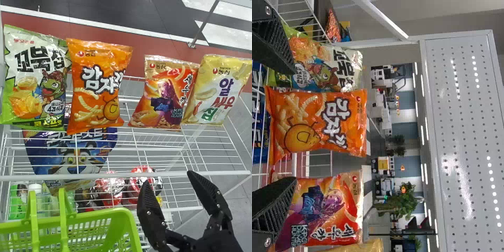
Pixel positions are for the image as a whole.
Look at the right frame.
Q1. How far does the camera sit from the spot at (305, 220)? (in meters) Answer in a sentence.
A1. As far as I can tell, the spot at (305, 220) is 0.395m from the camera.

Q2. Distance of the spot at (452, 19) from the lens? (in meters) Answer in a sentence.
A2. Looking through the camera, the spot at (452, 19) is about 1.853m away.

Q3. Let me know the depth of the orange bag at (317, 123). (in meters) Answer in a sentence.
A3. The orange bag at (317, 123) lies at roughly 0.445m from the camera.

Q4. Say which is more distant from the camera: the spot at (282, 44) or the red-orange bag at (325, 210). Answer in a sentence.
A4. In terms of distance to the camera, between the spot at (282, 44) and the red-orange bag at (325, 210) the larger belongs to the red-orange bag at (325, 210).

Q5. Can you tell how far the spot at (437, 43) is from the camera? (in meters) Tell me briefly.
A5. From the lens, the spot at (437, 43) is about 0.537m away.

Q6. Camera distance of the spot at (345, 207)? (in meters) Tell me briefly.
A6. The depth at the spot at (345, 207) is 0.435m.

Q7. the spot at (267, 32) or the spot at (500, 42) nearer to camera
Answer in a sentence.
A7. Of the spot at (500, 42) and the spot at (267, 32), the one nearer the lens is the spot at (267, 32).

